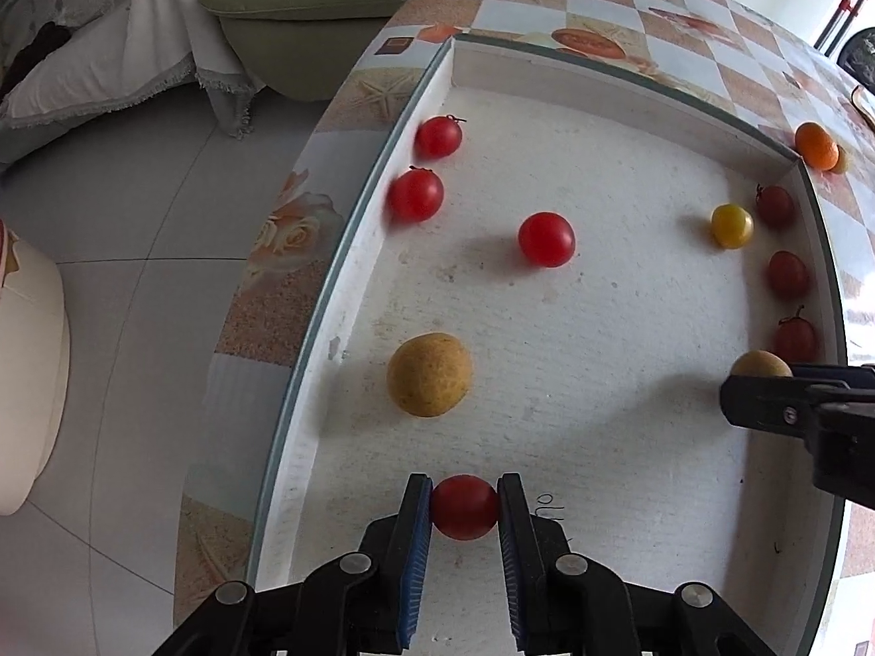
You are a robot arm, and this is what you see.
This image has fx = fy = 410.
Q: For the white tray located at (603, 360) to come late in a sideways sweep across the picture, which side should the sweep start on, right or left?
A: left
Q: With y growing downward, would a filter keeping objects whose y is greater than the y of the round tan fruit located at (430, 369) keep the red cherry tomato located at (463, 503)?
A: yes
